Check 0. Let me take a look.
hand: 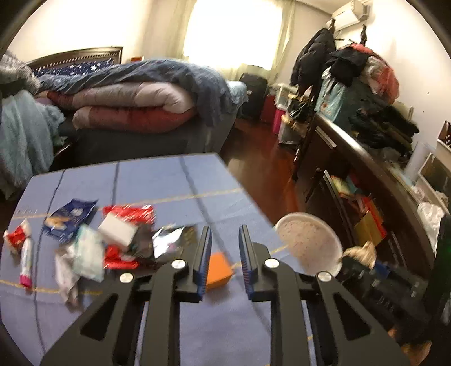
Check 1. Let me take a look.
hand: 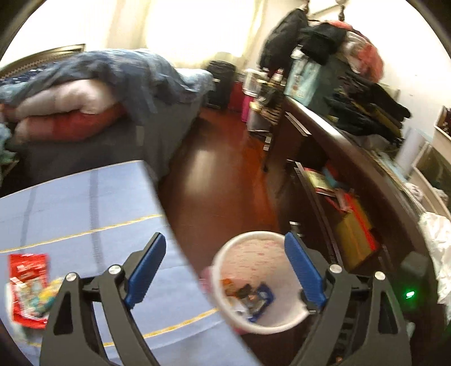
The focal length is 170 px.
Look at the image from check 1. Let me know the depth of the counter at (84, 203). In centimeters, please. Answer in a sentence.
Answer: The estimated depth of the counter at (84, 203) from the camera is 22.0 centimetres.
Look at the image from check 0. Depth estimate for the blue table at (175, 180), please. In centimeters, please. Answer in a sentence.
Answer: The z-distance from the camera to the blue table at (175, 180) is 36.3 centimetres.
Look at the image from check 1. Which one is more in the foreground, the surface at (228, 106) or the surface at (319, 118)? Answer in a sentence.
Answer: Of the surface at (228, 106) and the surface at (319, 118), the one in front from the camera's view is the surface at (319, 118).
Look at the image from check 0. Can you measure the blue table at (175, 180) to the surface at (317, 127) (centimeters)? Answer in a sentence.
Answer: Going straight from the blue table at (175, 180) to the surface at (317, 127) covers 116.4 centimetres.
